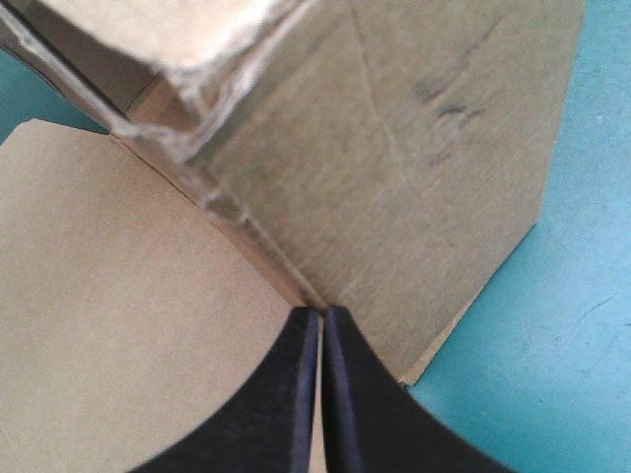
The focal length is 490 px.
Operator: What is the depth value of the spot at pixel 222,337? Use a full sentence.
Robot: The estimated depth of the spot at pixel 222,337 from the camera is 25.9 centimeters.
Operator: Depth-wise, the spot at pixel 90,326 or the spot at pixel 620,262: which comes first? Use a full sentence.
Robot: Between the spot at pixel 90,326 and the spot at pixel 620,262, the one closer to the camera is the spot at pixel 620,262.
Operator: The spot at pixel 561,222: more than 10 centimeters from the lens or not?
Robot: yep
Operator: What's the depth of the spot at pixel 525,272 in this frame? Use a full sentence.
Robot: From the look of it, the spot at pixel 525,272 is 21.7 centimeters from the camera.
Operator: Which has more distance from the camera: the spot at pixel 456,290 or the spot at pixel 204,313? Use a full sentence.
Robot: Between the spot at pixel 204,313 and the spot at pixel 456,290, the greater distance from the camera belongs to the spot at pixel 204,313.
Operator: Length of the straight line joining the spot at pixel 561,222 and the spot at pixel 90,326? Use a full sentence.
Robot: Measured in 3D, the distance from the spot at pixel 561,222 to the spot at pixel 90,326 is 26.3 centimeters.
